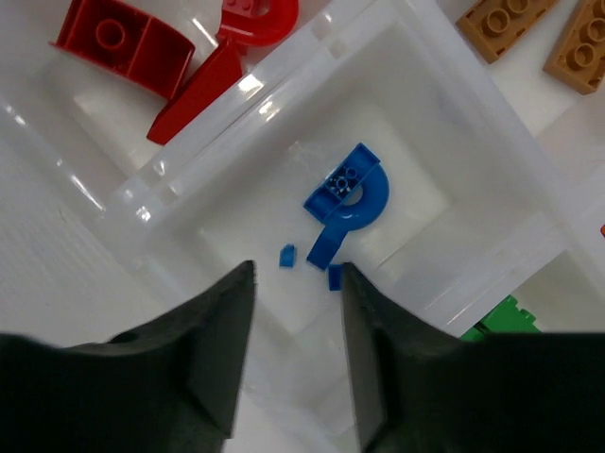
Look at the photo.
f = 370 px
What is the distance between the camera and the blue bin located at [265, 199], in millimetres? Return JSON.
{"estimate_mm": 226}
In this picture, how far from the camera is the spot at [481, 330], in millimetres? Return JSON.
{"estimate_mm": 213}
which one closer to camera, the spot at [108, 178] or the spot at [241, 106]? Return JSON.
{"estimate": "spot at [241, 106]"}
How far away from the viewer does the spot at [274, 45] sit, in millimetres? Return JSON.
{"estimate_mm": 205}
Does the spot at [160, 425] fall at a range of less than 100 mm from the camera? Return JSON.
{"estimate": true}
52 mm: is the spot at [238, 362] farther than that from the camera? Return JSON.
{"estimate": true}
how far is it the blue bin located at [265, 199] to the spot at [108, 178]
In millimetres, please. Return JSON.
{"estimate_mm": 88}
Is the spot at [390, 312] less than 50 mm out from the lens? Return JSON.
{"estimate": false}
